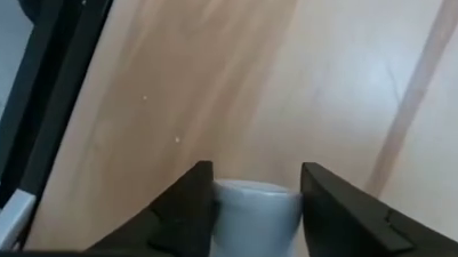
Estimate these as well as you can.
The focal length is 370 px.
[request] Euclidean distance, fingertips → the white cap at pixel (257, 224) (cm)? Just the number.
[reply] 2.0
